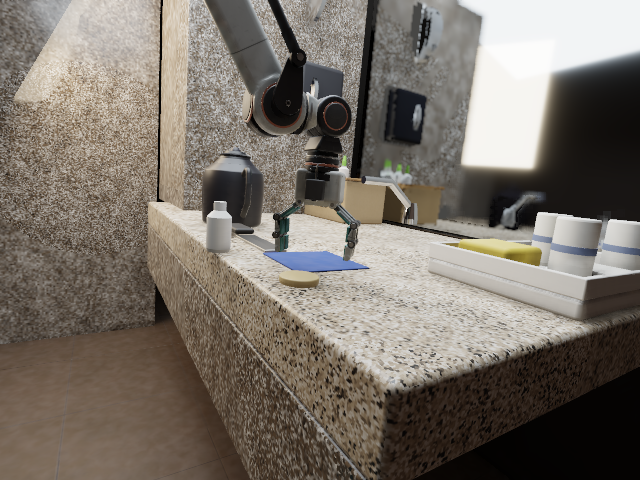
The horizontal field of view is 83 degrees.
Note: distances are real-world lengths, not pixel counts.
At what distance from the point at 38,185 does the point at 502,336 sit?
2.350 metres

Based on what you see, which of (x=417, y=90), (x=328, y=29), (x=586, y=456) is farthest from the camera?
(x=328, y=29)

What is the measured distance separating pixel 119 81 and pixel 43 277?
3.929 ft

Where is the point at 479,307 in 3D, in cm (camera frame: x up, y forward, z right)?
(-11.0, 59.0, 26.1)

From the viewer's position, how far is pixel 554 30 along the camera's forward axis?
1182 millimetres

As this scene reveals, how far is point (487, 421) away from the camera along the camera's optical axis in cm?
42.5

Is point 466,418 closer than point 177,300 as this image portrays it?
Yes

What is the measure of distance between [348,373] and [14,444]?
1.591m

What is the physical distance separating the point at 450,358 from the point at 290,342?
0.216 meters

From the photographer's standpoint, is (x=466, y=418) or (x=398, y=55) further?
(x=398, y=55)

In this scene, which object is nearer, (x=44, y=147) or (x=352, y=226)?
(x=352, y=226)

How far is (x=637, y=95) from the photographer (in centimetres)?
100.1

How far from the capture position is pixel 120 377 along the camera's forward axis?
70.39 inches

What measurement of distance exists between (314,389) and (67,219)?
2.172m

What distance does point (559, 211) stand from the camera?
3.847 ft

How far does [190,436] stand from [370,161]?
5.084ft

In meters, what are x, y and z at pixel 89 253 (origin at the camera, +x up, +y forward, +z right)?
(-0.080, 2.140, -1.369)

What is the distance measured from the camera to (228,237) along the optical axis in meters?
0.828

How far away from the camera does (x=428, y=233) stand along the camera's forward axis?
1.589 m

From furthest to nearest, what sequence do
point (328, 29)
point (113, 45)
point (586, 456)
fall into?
point (113, 45) > point (328, 29) > point (586, 456)

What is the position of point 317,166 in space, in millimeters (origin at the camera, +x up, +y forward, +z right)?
(129, 633, -4)

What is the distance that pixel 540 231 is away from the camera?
827 mm

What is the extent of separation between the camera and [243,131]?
1714 millimetres
